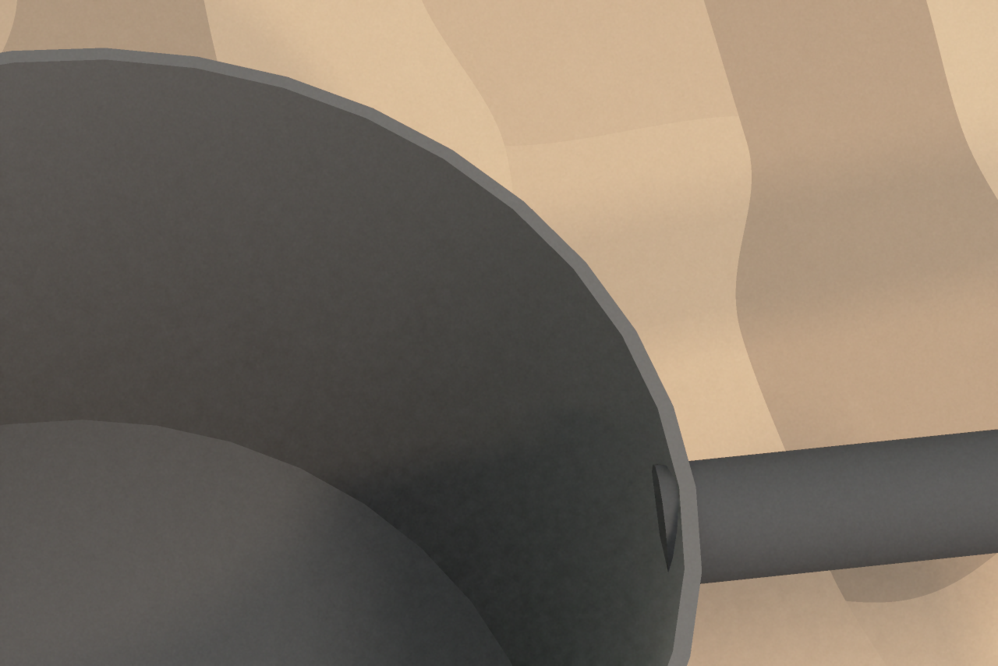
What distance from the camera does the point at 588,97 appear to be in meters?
0.710

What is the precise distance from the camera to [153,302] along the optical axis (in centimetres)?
59.2

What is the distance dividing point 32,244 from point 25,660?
0.085m

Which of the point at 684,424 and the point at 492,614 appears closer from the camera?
the point at 492,614

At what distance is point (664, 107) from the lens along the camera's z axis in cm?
71.2

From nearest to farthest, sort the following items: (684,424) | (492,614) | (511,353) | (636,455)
(636,455) < (511,353) < (492,614) < (684,424)

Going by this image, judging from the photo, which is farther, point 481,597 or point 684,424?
point 684,424

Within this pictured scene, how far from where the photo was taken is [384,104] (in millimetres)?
698

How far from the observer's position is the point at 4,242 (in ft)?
1.875

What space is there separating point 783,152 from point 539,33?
69 mm

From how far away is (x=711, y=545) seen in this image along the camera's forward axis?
0.496m

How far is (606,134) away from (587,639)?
18.4 cm

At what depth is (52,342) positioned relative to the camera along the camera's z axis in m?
0.599

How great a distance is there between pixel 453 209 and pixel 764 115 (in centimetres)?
19.2

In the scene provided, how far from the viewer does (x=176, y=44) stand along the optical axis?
69.9cm

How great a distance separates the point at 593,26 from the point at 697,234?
0.230 feet

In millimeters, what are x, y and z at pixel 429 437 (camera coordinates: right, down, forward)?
(-14, 21, 589)

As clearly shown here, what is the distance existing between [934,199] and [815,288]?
0.046m

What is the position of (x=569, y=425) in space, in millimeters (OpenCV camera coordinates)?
(13, 18, 544)

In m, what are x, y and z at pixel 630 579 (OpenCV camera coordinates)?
(0.024, 0.045, 0.526)

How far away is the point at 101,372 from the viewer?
0.609 meters

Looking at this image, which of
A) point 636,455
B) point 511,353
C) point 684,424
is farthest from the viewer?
point 684,424
